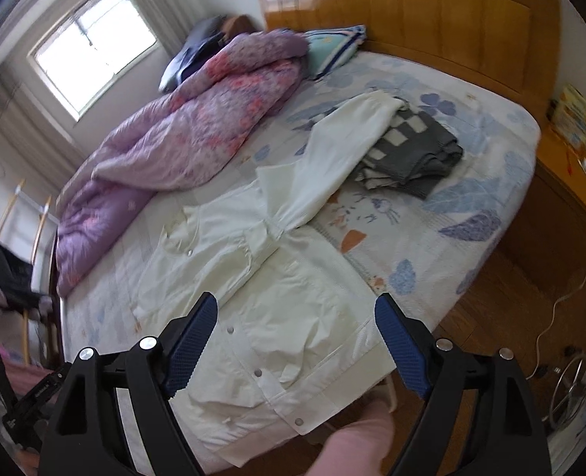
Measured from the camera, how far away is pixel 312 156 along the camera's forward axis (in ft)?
1.982

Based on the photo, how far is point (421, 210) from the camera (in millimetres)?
479

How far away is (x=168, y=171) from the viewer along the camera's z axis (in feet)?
2.509

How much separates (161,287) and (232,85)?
2.405ft

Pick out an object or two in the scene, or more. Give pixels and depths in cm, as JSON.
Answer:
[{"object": "grey checked garment", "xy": [415, 151], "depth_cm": 48.3}, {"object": "outstretched sleeve", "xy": [345, 143], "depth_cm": 52.9}]

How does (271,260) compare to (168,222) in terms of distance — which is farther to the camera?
(168,222)

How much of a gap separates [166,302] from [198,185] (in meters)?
0.410

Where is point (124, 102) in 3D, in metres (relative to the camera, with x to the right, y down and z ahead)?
(-2.191, -1.736, 2.145)

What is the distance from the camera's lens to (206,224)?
0.648 meters

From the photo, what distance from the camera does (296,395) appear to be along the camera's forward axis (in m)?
0.371

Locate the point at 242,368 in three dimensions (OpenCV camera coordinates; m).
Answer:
(-0.102, 0.263, 0.424)

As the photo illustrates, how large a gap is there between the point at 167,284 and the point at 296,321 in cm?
39.3

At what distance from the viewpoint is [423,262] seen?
1.407 ft

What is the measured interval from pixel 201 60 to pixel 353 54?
5.052 feet

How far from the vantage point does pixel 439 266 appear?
1.360ft

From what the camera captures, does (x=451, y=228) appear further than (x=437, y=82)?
No

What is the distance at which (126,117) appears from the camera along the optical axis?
2.291m

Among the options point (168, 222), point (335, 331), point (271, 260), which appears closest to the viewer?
point (335, 331)
